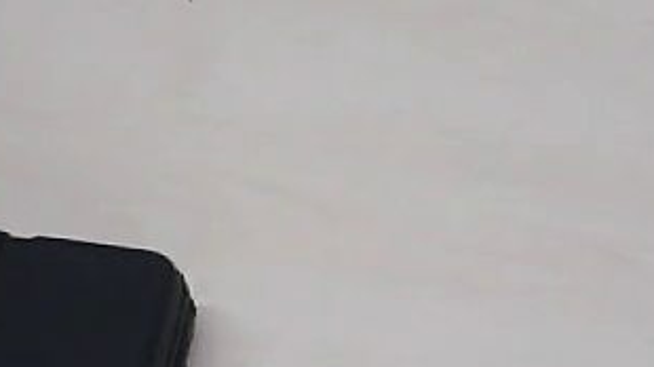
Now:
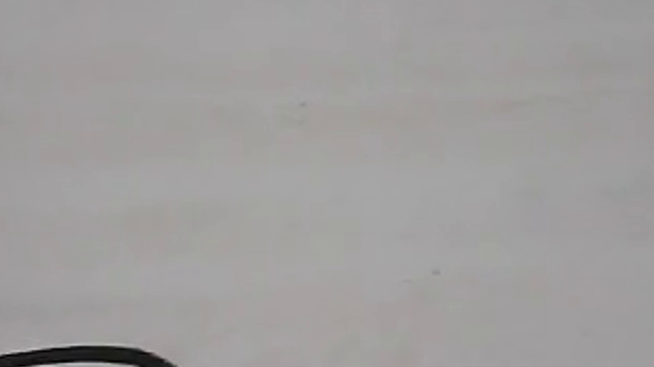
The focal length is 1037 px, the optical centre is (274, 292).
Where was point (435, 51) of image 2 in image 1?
out of view
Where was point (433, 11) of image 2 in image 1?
out of view
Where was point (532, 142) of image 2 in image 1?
out of view
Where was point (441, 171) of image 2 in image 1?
out of view
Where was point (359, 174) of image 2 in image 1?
out of view
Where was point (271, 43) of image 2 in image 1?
out of view
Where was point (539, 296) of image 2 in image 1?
out of view
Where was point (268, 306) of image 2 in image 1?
out of view
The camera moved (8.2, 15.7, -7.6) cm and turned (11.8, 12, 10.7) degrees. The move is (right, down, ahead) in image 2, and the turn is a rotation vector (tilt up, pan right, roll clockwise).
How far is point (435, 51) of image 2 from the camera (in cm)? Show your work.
Match in image 1: out of view, so can't triangulate
Depth by eye: about 58.3 cm
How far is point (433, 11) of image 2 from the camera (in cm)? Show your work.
Match in image 1: out of view, so can't triangulate
Depth by eye: about 60.4 cm
